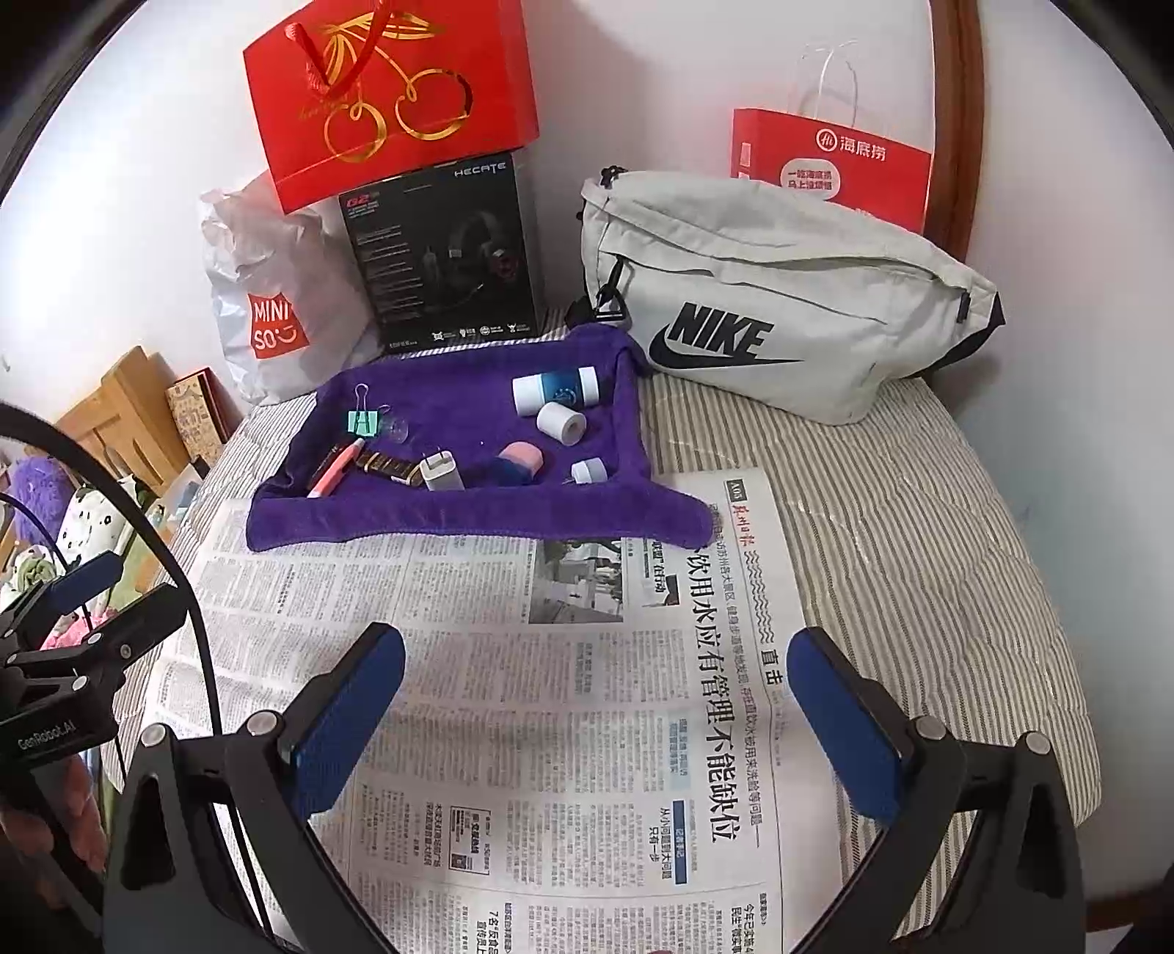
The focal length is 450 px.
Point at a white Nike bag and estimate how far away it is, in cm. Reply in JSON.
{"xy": [776, 296], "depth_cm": 33.2}
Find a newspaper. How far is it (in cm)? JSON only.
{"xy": [593, 763], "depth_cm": 21.4}
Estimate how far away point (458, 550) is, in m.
0.322
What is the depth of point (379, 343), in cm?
52.9
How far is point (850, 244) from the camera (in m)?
0.291
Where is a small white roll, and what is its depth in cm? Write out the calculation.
Location: (560, 422)
Edge pixels: (538, 412), (583, 434)
Size in the image = sqrt((583 - 538)^2 + (434 - 412)^2) = 50 px
Real size ≈ 4.2 cm
Depth = focal length * real size / size in the image = 450 * 4.2 / 50 = 37.8 cm
